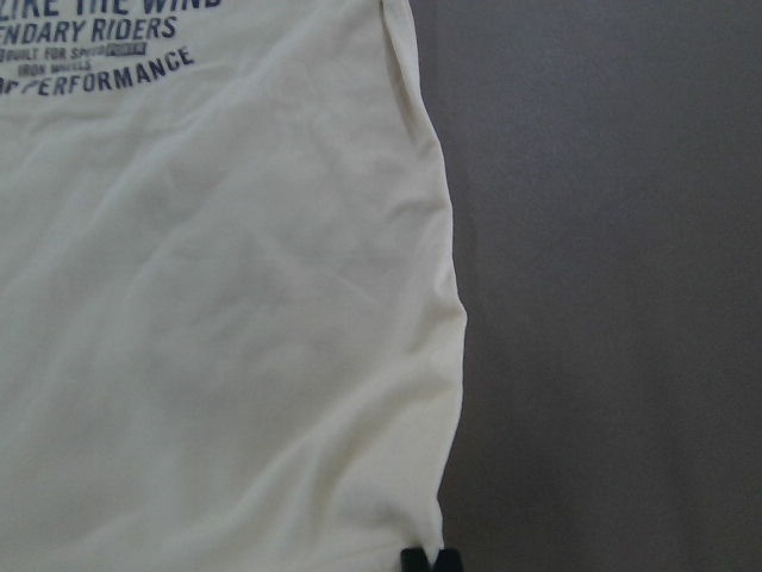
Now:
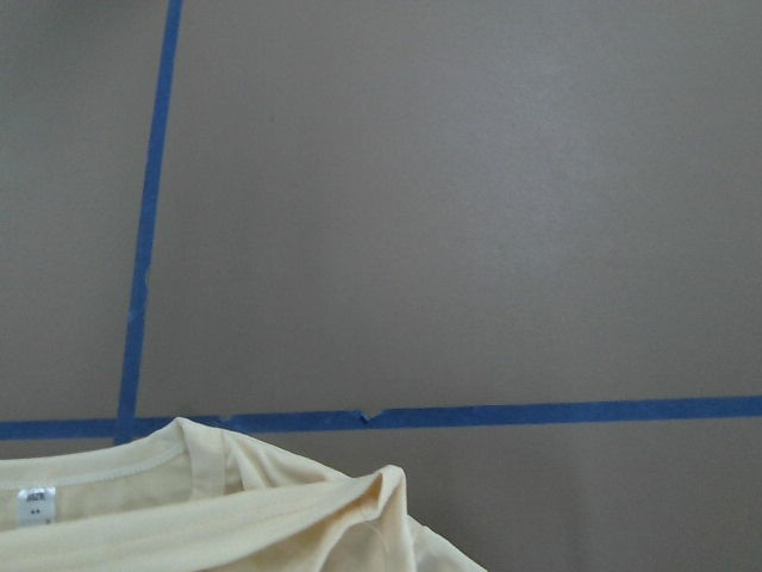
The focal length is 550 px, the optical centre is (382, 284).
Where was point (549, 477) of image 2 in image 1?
out of view
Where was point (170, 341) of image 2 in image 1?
out of view
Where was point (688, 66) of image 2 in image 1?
out of view
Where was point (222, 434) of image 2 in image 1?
out of view
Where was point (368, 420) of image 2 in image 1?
out of view
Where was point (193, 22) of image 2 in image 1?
out of view
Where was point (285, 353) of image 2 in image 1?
out of view
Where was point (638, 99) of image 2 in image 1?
out of view
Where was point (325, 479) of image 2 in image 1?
out of view
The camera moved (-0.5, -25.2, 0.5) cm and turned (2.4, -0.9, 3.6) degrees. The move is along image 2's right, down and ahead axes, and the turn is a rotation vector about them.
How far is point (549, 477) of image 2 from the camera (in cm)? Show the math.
Match in image 1: out of view, so can't triangulate
Depth by eye ≈ 26.7 cm
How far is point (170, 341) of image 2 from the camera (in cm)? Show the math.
Match in image 1: out of view, so can't triangulate
Depth by eye ≈ 30.7 cm
